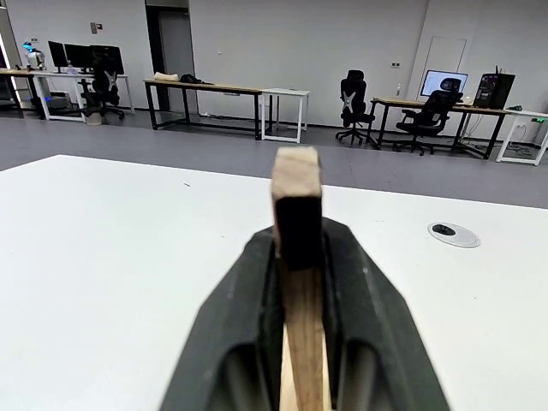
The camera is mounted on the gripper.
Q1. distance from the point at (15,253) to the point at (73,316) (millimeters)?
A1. roughly 115 millimeters

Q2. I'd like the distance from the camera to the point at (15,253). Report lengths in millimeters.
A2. About 233 millimeters from the camera.

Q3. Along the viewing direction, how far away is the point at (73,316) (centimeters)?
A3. Depth: 18.2 centimeters.

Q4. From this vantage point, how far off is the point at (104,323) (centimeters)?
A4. Roughly 18.0 centimeters from the viewpoint.

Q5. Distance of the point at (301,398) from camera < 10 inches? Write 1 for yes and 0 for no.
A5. 1

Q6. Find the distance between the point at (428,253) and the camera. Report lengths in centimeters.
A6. Its depth is about 27.6 centimeters.

